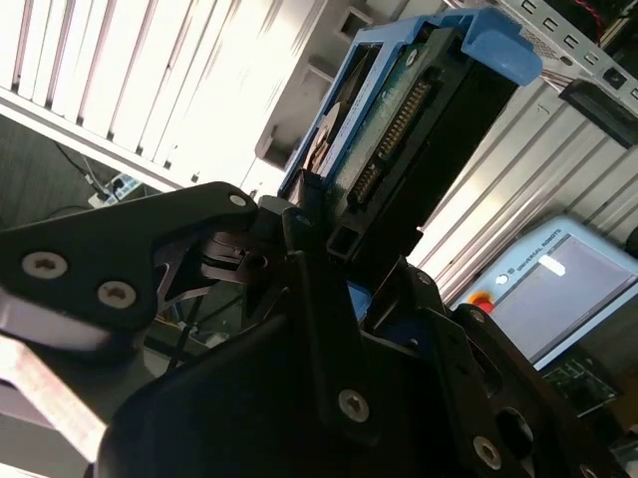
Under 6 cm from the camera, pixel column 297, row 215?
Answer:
nope
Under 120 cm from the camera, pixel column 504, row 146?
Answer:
yep
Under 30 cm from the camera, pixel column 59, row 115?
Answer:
nope
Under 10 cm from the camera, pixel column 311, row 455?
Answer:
yep
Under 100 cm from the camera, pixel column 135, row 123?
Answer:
yep
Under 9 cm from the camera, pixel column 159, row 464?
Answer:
yep
